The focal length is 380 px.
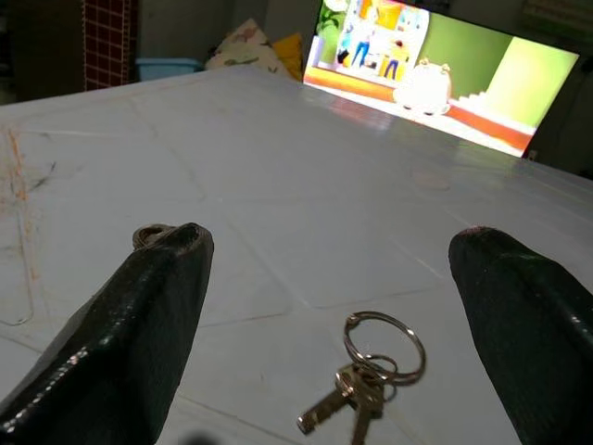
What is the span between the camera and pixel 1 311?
0.149 metres

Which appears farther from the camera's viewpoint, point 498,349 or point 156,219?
point 156,219

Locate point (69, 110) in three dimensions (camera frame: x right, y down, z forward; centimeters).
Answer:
(-20.9, -10.1, 34.3)

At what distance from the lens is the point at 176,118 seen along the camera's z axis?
0.401 metres

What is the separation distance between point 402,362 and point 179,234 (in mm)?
130

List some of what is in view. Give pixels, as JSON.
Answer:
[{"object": "key ring", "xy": [370, 375]}]

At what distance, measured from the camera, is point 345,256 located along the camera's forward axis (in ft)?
0.804

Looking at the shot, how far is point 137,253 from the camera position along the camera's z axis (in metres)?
0.076

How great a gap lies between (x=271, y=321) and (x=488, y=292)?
0.115m

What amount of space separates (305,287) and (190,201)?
0.105 m

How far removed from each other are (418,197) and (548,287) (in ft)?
1.059

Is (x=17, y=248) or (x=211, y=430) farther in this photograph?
(x=17, y=248)

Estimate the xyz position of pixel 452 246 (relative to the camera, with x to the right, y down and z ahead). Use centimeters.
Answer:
(4.3, 0.7, 10.4)

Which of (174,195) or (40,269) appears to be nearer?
(40,269)

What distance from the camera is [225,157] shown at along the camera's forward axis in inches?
13.44

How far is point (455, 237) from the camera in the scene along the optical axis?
0.104m

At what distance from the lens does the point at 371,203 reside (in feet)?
1.091

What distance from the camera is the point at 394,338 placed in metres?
0.186
